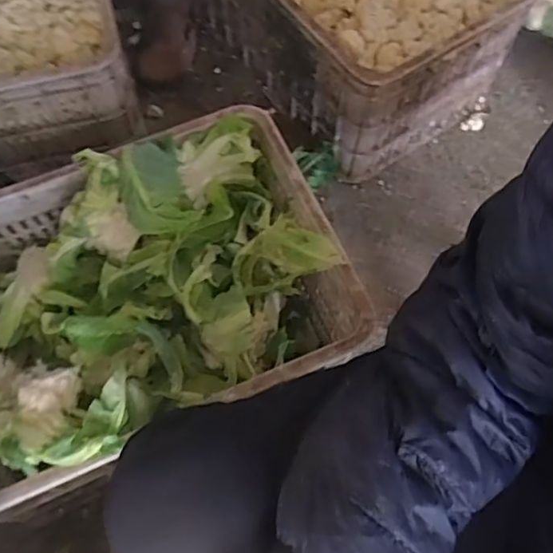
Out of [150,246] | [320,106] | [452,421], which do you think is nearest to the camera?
[452,421]

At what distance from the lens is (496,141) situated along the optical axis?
1.10 metres

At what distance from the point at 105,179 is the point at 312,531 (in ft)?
1.74

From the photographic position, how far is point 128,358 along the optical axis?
695 mm

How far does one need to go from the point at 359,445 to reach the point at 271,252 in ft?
1.26

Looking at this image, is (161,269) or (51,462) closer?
(51,462)

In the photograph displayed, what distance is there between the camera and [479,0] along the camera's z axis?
36.27 inches

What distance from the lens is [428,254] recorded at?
1001 millimetres

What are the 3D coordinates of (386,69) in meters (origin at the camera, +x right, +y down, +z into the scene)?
(0.165, -0.314, 0.842)

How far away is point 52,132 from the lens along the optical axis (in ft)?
3.03

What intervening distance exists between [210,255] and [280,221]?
0.10 meters

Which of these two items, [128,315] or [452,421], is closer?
[452,421]

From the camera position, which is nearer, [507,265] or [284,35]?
[507,265]

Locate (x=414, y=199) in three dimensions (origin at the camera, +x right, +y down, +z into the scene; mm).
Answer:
(245, -141, 1011)

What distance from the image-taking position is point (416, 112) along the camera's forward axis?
96.1 centimetres

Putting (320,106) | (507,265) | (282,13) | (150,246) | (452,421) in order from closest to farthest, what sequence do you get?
(507,265) → (452,421) → (150,246) → (282,13) → (320,106)

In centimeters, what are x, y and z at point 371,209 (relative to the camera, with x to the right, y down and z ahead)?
(16.8, -12.2, 100.6)

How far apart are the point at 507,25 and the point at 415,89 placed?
0.19 m

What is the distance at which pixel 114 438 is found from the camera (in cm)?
59.1

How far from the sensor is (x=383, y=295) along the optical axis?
96.1cm

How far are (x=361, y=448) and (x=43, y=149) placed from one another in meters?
0.82

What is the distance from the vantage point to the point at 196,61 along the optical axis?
112.7 centimetres

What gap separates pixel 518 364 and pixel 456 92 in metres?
0.79
